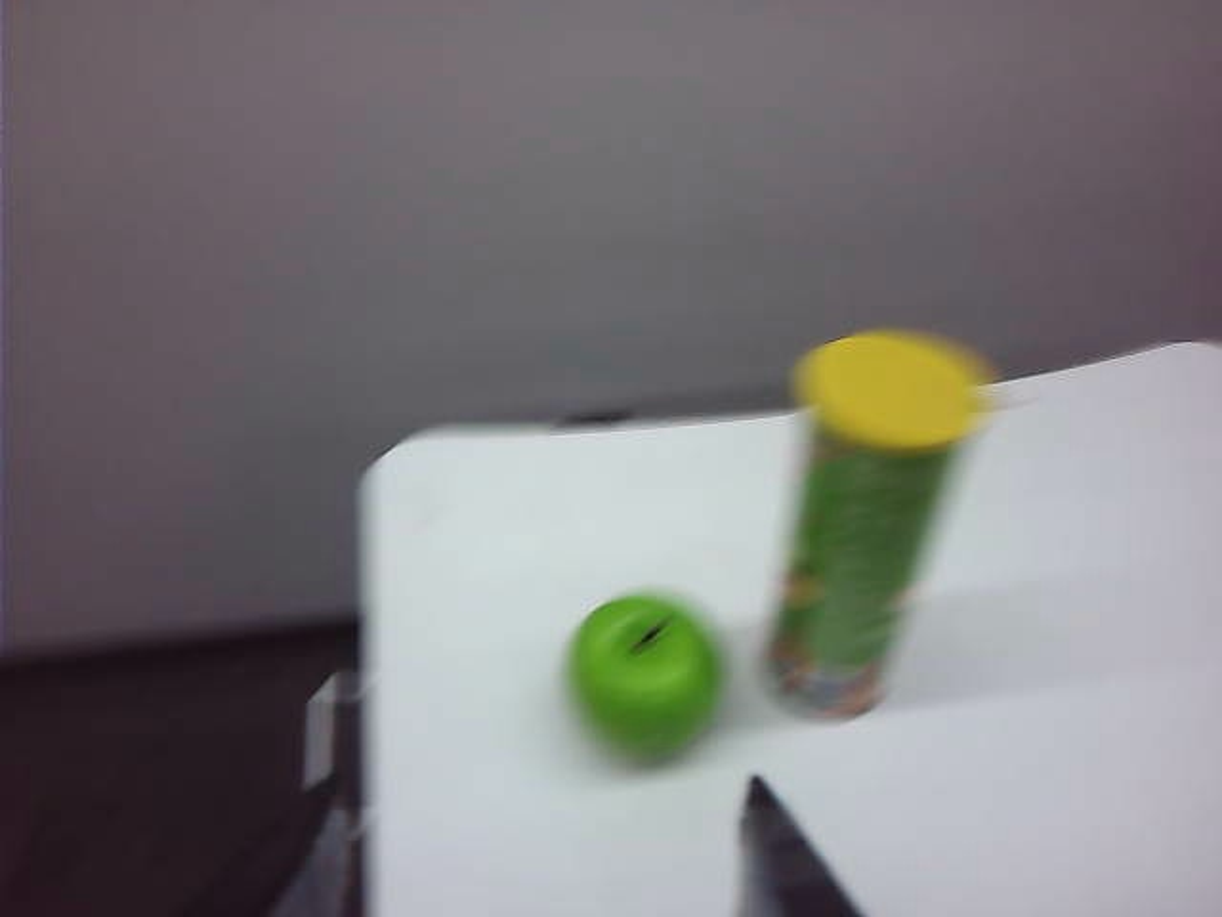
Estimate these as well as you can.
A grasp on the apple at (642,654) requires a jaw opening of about 2.9 in.
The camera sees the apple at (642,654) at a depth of 16.6 in.
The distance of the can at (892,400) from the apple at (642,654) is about 6.8 in.
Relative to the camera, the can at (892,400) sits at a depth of 13.6 in.
